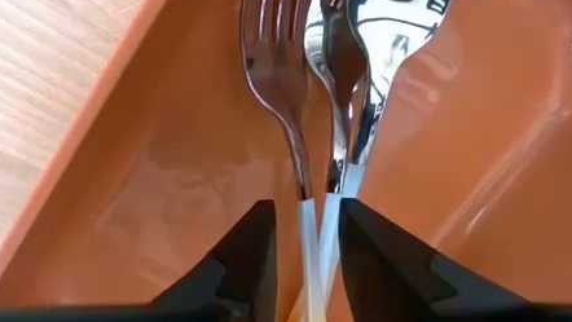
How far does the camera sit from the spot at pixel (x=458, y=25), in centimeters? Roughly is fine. 13
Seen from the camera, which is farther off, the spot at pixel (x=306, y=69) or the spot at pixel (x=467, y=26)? spot at pixel (x=467, y=26)
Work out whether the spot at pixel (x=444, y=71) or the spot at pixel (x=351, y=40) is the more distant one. spot at pixel (x=444, y=71)
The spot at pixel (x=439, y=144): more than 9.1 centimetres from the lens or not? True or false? True
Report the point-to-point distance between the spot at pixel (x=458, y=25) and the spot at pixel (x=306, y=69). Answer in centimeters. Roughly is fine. 5
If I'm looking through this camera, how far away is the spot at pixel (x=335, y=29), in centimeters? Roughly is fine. 10
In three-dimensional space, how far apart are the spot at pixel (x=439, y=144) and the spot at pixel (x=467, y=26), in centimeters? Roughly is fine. 4
